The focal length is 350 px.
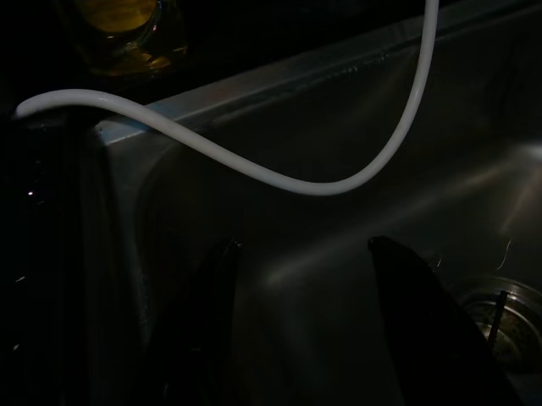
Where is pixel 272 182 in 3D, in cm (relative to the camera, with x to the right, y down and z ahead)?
(-0.2, -1.5, 25.9)

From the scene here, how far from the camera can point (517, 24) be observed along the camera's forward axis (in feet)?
1.060

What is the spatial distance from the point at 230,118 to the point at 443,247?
0.274m

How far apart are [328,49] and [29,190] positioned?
0.228 meters

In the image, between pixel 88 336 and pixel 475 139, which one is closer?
pixel 88 336

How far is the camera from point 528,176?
0.417 m

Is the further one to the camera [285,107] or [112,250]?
[285,107]

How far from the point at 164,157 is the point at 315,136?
126 mm

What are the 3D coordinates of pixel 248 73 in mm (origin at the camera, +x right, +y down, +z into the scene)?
(-20, -99, 262)

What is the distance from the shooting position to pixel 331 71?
267 mm

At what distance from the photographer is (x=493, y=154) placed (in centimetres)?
42.0

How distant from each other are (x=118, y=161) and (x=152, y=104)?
0.050 m

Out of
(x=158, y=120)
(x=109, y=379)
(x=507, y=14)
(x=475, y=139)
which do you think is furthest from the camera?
(x=475, y=139)

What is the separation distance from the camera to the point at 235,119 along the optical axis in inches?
9.91

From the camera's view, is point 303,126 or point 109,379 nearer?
point 109,379

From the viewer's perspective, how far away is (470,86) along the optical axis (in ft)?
1.138

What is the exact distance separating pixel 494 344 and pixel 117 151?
37.4 cm

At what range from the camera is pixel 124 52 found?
0.250 m

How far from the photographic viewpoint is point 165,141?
0.757 ft

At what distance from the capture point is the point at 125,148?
223mm

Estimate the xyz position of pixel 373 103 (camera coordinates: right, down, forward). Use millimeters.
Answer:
(86, -86, 298)

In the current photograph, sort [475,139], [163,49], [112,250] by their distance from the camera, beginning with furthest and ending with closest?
[475,139] > [163,49] > [112,250]

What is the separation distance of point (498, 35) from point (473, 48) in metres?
0.029
